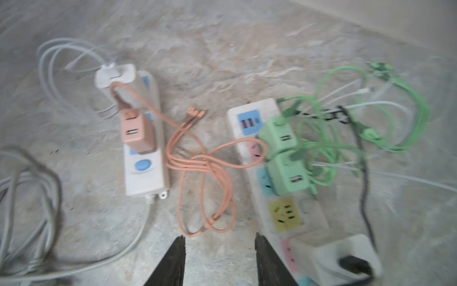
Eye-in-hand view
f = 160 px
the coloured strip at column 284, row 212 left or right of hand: right
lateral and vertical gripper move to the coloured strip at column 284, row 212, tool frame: right 8 cm; down 7 cm
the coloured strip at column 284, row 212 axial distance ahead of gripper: 9 cm
